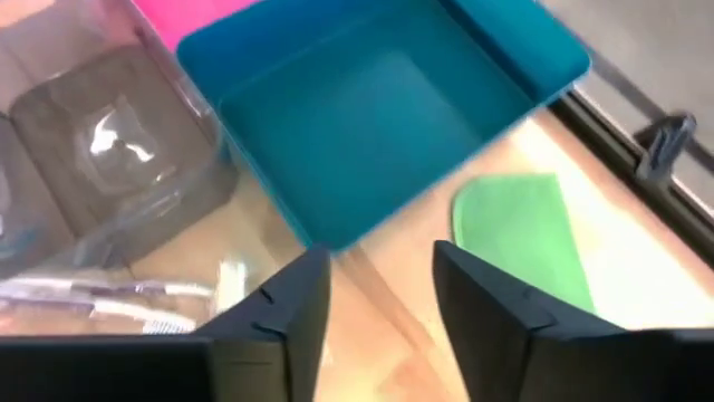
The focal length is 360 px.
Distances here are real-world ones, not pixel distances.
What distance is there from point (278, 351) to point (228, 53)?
0.28m

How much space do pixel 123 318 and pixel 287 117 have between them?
191 mm

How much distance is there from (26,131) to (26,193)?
0.179ft

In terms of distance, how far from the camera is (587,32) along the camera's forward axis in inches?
14.51

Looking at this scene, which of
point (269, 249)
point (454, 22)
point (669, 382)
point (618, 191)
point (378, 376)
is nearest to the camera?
point (669, 382)

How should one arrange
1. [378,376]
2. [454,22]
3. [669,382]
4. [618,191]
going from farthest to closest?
[454,22], [618,191], [378,376], [669,382]

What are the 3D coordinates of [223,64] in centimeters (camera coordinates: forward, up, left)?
(28.6, 10.5, 10.4)

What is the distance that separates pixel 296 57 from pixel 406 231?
18.3cm

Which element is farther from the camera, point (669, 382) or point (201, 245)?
point (201, 245)

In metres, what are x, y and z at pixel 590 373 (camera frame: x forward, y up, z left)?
(0.045, -0.022, -0.030)

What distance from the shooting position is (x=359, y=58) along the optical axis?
0.33 meters

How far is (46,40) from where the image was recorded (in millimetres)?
280

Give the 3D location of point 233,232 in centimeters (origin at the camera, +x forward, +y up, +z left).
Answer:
(27.6, -2.6, 9.2)

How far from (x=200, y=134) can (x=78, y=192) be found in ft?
0.33

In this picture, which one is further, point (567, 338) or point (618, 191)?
point (618, 191)

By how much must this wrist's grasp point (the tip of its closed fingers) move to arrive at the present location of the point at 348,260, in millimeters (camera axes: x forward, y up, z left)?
(167, -29, 16)

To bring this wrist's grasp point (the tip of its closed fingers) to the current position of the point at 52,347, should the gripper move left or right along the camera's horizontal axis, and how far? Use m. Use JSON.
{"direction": "left", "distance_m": 0.040}

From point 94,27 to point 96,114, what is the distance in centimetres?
6.9

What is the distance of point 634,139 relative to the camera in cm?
30.8

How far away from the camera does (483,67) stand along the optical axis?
13.20 inches

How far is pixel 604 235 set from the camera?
29.4cm

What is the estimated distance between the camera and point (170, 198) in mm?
215

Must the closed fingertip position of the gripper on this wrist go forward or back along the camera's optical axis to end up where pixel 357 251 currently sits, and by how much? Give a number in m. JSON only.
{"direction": "forward", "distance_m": 0.169}

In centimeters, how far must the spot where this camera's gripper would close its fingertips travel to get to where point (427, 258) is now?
17.9

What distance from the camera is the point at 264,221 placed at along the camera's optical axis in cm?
28.0

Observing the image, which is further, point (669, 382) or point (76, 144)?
point (76, 144)

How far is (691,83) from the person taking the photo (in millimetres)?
368
